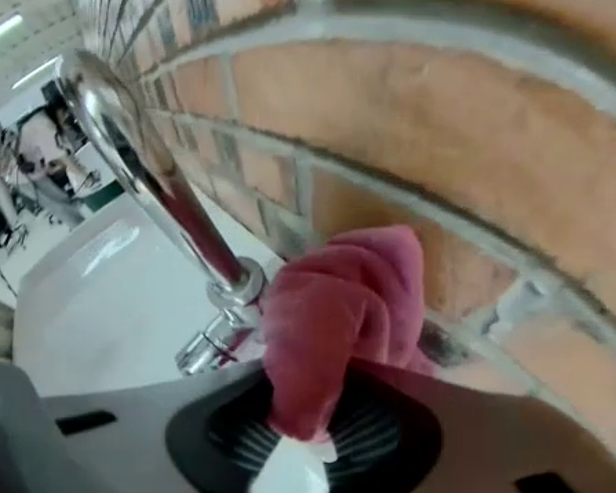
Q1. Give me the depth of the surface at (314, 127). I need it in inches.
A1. Approximately 3 inches.

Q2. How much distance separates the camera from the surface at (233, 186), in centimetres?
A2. Roughly 19 centimetres from the viewpoint.

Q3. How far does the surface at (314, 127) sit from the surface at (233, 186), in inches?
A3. Roughly 5 inches.

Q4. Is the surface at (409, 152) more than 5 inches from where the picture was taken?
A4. No.

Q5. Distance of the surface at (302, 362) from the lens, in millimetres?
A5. Roughly 77 millimetres from the viewpoint.

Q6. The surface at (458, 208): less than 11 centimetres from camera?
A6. Yes.

